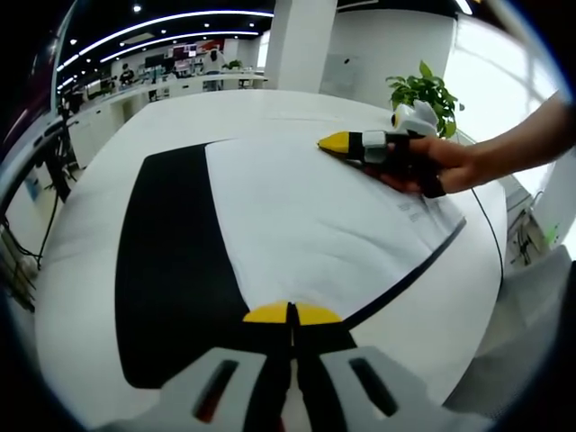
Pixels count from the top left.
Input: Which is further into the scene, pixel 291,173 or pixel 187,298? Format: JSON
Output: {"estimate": "pixel 291,173"}
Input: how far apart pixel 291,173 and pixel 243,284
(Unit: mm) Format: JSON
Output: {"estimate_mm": 155}
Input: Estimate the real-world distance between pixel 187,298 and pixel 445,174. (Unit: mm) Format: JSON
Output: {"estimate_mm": 306}
